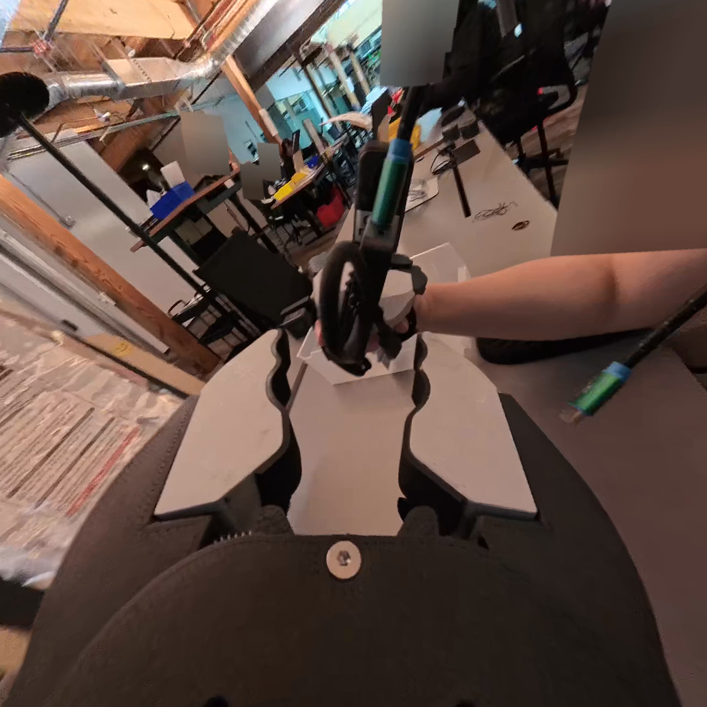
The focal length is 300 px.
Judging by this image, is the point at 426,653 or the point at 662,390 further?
the point at 662,390

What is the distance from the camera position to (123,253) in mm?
4542

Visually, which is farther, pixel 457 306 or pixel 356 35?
pixel 356 35

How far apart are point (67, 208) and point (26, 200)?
2.610m

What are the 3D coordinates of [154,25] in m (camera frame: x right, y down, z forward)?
(-2.599, -4.275, 3.867)

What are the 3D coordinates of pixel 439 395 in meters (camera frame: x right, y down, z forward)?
(0.026, 0.013, 0.090)

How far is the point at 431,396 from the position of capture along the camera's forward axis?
0.090 m

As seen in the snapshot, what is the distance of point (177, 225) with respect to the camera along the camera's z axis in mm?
2246

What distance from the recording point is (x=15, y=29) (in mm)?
2537

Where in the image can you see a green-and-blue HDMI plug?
(390, 187)

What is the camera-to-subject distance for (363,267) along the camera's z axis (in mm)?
122

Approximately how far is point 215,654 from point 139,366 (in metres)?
0.521

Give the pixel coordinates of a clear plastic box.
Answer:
(341, 375)

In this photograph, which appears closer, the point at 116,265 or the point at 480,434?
the point at 480,434

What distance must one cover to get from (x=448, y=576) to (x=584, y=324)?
0.359 m

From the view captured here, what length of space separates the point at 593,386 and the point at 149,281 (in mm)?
5791

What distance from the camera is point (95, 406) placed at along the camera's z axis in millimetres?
399

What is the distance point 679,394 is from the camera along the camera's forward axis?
0.291 meters

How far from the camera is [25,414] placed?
1.160 feet
